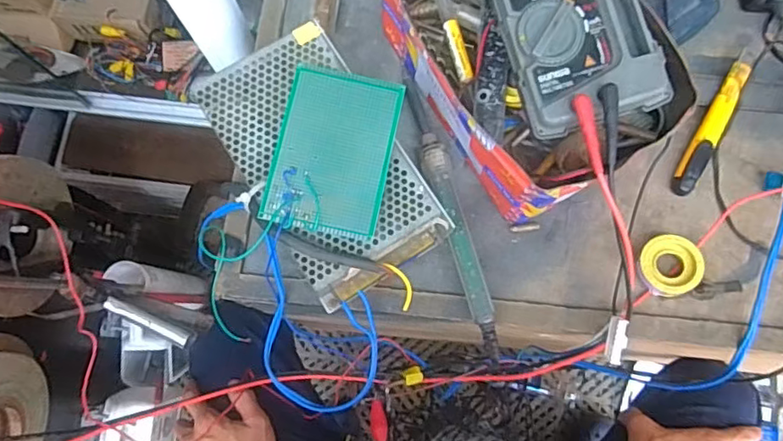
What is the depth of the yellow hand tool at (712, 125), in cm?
48.1
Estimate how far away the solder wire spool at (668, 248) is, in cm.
45.3
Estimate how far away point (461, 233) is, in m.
0.451
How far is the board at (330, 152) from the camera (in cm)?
41.0
